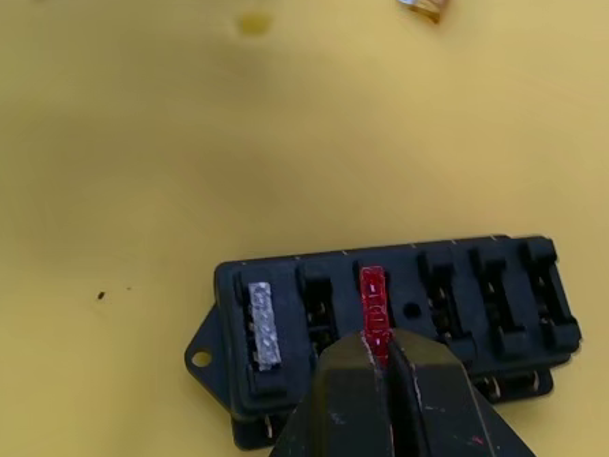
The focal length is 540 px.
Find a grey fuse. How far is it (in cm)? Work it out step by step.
Location: (268, 358)
Opposite edges: (257, 283), (269, 368)
Size in pixels = sqrt((269 - 257)**2 + (368 - 283)**2) = 86 px
True size ~ 2.2 cm
Depth = focal length * true size / size in pixels = 540 * 2.2 / 86 = 13.8 cm
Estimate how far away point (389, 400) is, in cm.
7.9
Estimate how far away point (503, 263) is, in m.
0.14
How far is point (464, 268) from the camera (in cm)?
14.4
